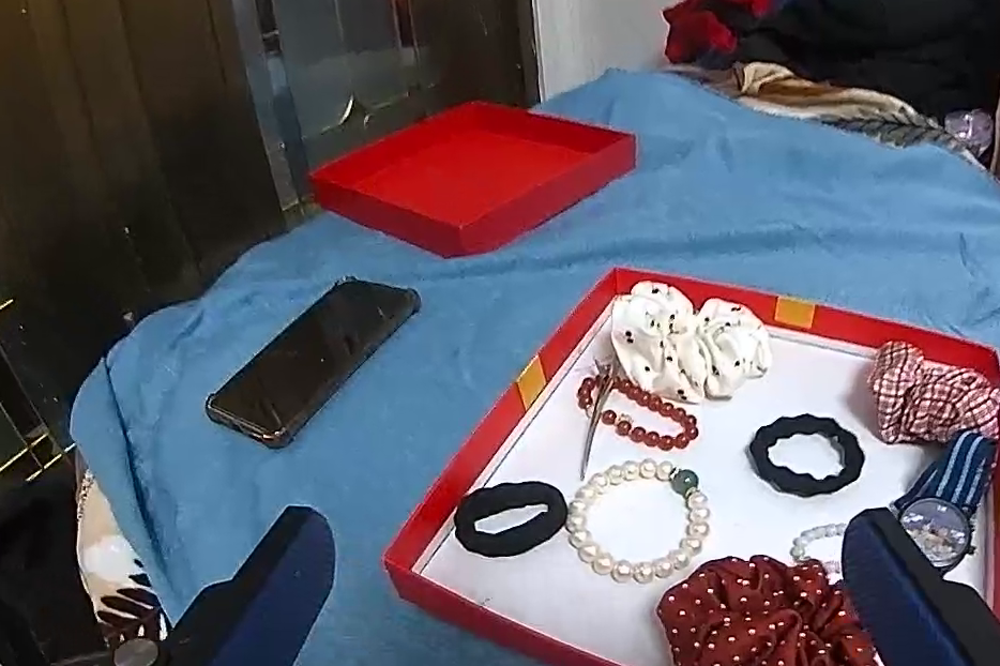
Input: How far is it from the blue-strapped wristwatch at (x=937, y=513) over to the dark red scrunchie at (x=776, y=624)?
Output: 11.1 centimetres
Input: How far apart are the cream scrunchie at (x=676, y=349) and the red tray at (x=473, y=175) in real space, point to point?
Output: 36.4 centimetres
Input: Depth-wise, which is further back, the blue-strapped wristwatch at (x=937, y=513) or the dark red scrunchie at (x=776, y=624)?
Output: The blue-strapped wristwatch
